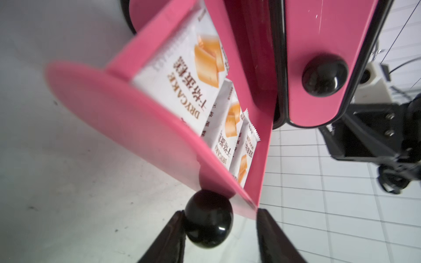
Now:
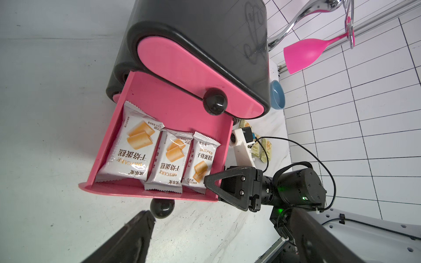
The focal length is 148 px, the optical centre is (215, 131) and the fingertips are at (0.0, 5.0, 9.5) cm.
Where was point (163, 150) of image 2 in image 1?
[226, 109]
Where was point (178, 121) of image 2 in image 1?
[234, 83]
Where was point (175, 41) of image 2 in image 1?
out of view
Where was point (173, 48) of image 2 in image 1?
out of view
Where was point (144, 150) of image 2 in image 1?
[207, 91]
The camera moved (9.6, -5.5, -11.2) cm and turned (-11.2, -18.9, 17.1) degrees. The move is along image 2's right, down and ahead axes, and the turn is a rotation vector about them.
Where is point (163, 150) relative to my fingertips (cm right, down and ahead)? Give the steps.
Match in image 1: (226, 109)
Lens distortion: small
Without the rotation = (226, 109) rotated by (11.2, 18.9, -17.1) degrees = (267, 65)
Parallax in x = 267 - 163 = 104 px
Pixels from centre = 267 - 215 = 52 px
Depth = (focal length * move right - pixels from centre * move ahead) / parallax = (148 * 9.6 - 52 * (-11.2)) / 104 = (1420.8 - (-582.4)) / 104 = 2003.2 / 104 = 19.3 cm
Right of the camera ≈ -6.7 cm
Down from the camera ≈ 2.3 cm
Offset = (right, down, depth) - fingertips = (-6.7, 2.3, 19.3) - (0.0, 5.0, 9.5) = (-6.7, -2.7, 9.8) cm
Is that point where the fingertips would close? no
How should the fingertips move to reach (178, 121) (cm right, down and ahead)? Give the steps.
Match in image 1: (234, 83)
Lens distortion: small
Without the rotation = (234, 83) rotated by (11.2, 18.9, -17.1) degrees = (268, 30)
Parallax in y = 30 - 121 = -91 px
Pixels from centre = 30 - 131 = -101 px
Depth = (focal length * move down - pixels from centre * move ahead) / parallax = (148 * (-5.5) - (-101) * (-11.2)) / (-91) = (-814 - 1131.2) / (-91) = -1945.2 / (-91) = 21.4 cm
Right of the camera = (x - centre x) * depth / focal length = (178 - 215) * 21.4 / 148 = -5.3 cm
Down from the camera = (y - centre y) * depth / focal length = (121 - 131) * 21.4 / 148 = -1.4 cm
Offset = (right, down, depth) - fingertips = (-5.3, -1.4, 21.4) - (0.0, 5.0, 9.5) = (-5.3, -6.4, 11.9) cm
Is that point where the fingertips would close? no
